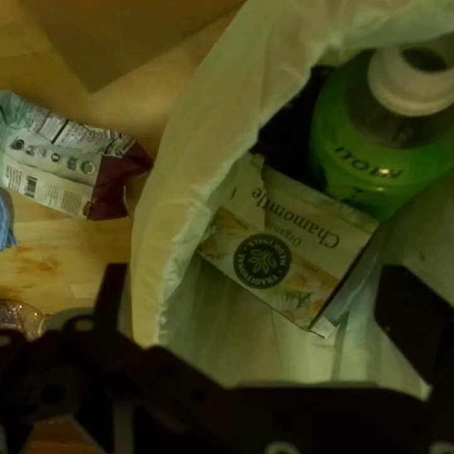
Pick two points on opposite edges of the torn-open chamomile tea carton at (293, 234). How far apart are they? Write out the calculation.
True size ≈ 6.6 cm
Opposite edges: (259, 297), (318, 192)
Size in the image = √((318 − 259)² + (297 − 192)²) = 120 px
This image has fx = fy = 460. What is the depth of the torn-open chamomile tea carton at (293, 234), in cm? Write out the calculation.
Distance = focal length × true size / size in the image = 460 × 6.6 / 120 = 25.3 cm
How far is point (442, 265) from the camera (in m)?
0.244
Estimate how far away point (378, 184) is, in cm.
19.9
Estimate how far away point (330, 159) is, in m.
0.208
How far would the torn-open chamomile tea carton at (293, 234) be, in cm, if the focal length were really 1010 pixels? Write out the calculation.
Distance = focal length × true size / size in the image = 1010 × 6.6 / 120 = 55.5 cm
